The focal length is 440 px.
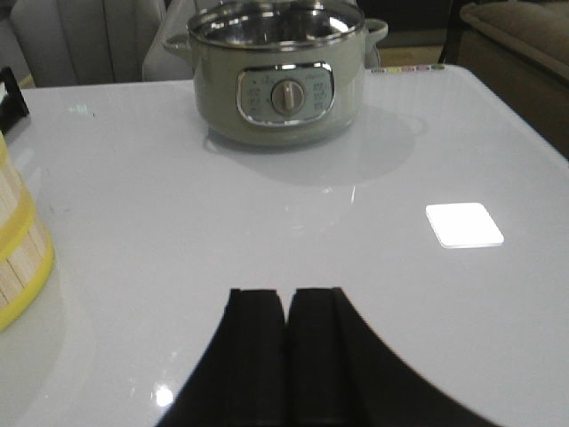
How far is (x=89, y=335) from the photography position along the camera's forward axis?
368 mm

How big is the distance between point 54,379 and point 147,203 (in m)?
0.225

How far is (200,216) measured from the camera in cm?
49.0

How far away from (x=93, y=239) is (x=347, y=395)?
44.0 cm

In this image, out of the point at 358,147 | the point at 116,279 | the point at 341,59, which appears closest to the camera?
the point at 116,279

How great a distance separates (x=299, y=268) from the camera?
0.415m

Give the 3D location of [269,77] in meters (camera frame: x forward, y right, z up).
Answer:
(0.519, -0.014, 0.148)

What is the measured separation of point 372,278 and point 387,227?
3.08 inches

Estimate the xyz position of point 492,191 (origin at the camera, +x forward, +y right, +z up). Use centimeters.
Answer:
(51.0, 24.4, 1.3)

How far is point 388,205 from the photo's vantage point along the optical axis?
19.45 inches

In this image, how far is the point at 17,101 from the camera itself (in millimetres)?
711

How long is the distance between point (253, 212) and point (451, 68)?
21.72 inches

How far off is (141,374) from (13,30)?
1393 millimetres

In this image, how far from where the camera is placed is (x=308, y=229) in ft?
1.516

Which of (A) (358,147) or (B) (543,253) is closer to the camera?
(B) (543,253)

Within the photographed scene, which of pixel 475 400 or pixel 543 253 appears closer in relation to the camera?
pixel 475 400

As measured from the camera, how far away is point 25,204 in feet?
1.320

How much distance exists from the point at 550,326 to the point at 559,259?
0.088 metres

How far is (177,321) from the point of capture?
0.375 metres

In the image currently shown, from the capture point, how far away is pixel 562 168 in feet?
1.780

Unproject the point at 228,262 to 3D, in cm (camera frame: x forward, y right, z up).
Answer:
(42.7, -5.1, -5.8)

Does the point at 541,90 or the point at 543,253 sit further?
the point at 541,90

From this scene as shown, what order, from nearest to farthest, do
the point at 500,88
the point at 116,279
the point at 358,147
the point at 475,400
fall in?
1. the point at 475,400
2. the point at 116,279
3. the point at 358,147
4. the point at 500,88
